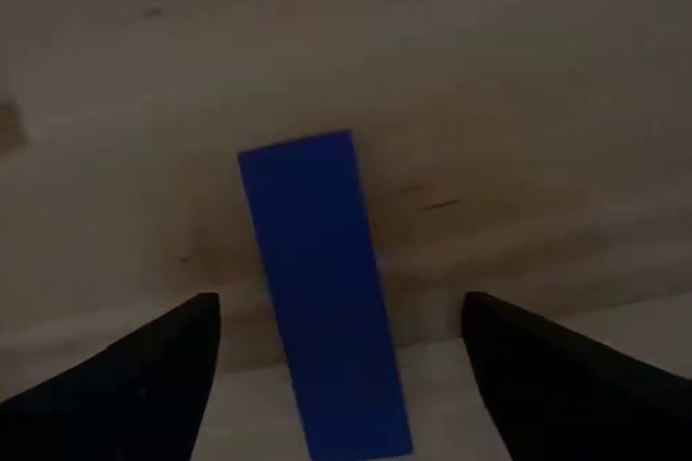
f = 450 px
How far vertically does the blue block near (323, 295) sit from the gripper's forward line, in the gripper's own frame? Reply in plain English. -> Go 0.5 cm up.
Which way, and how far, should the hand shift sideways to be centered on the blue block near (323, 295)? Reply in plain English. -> I'd say 0.5 cm left.
